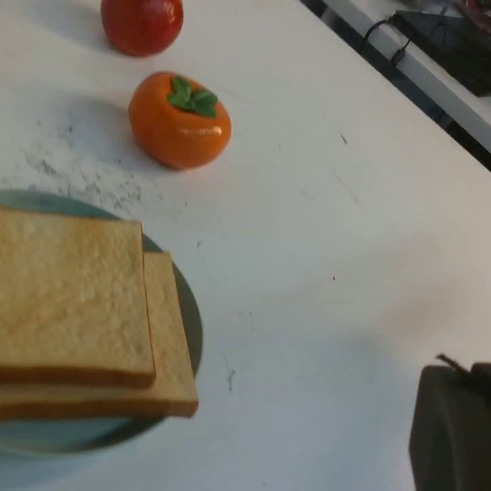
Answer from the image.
If the left and right halves of the photo were swapped, would the part of the plate at pixel (57, 437) end up in the right half?
yes
Which side edge of the frame is the plate at pixel (57, 437) closest to: right or left?
left
